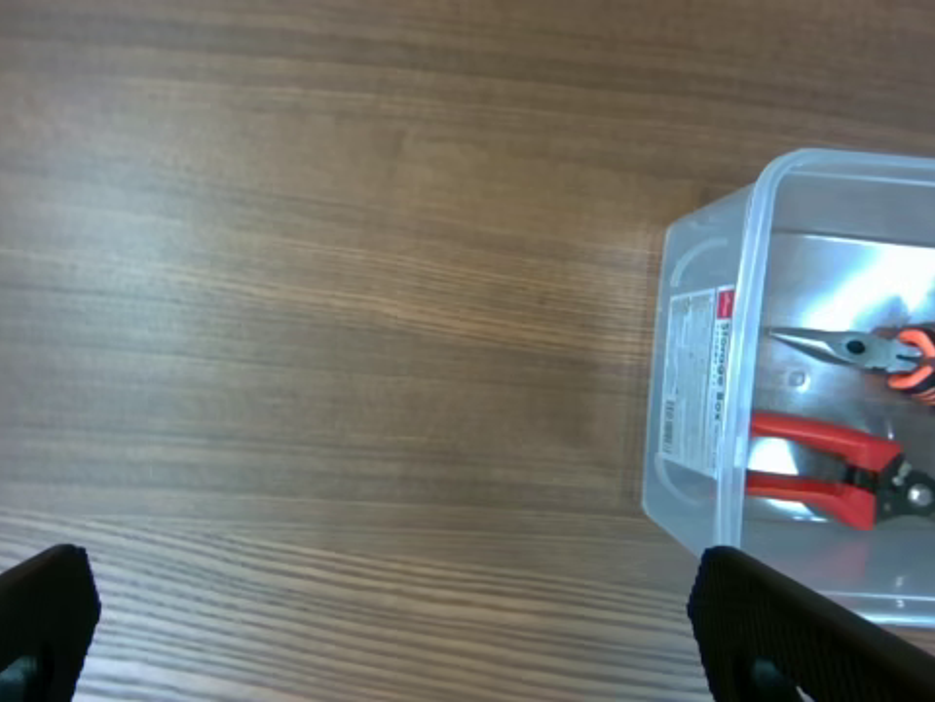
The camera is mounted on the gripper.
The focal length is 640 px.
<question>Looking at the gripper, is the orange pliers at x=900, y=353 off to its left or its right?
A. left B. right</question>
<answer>B</answer>
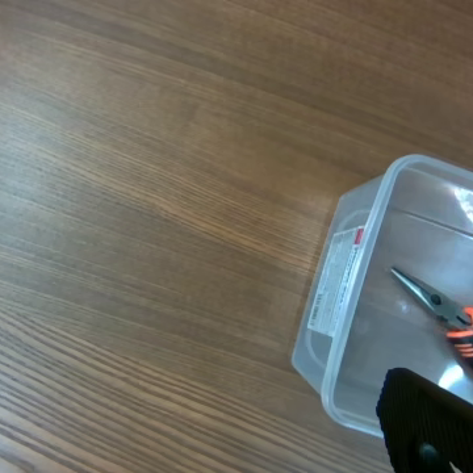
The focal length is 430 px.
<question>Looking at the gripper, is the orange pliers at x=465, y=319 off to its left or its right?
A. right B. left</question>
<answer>A</answer>
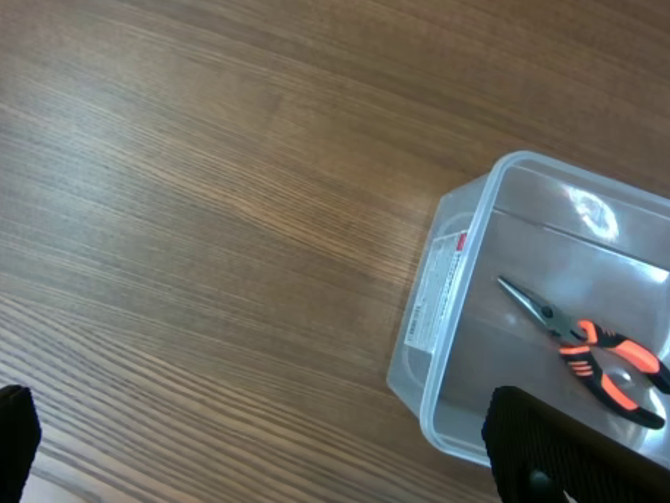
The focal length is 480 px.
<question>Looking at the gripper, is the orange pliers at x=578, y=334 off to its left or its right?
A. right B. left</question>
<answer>A</answer>
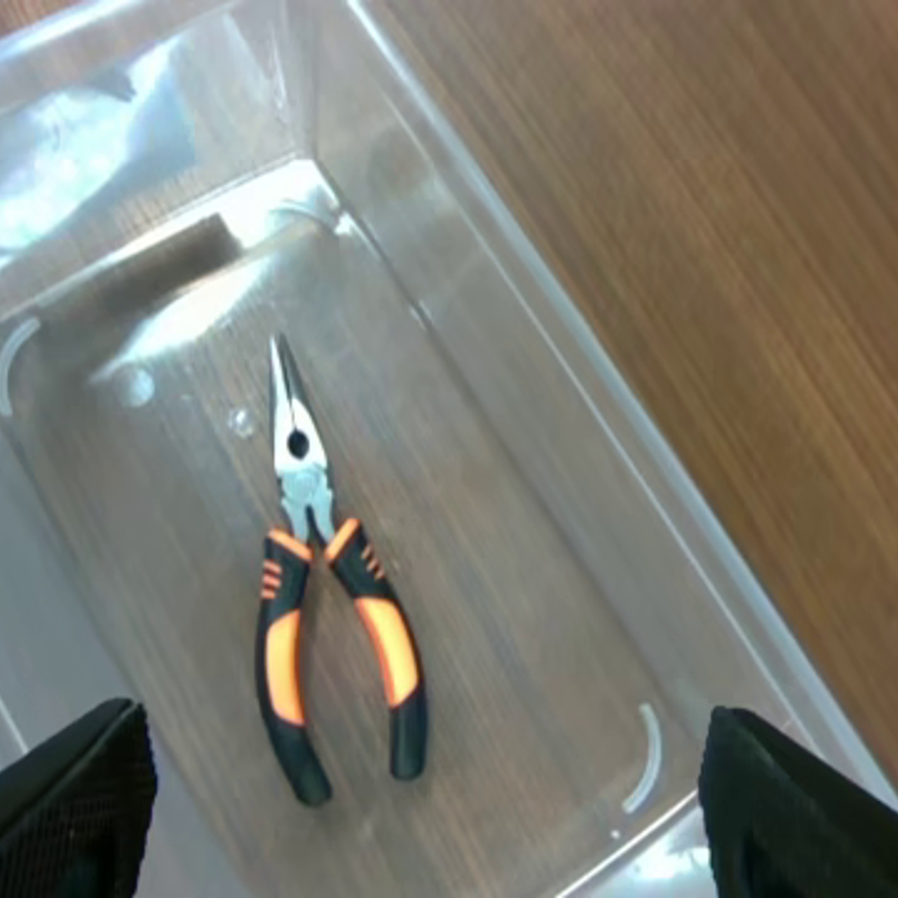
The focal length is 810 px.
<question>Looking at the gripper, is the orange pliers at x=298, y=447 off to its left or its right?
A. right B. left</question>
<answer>B</answer>
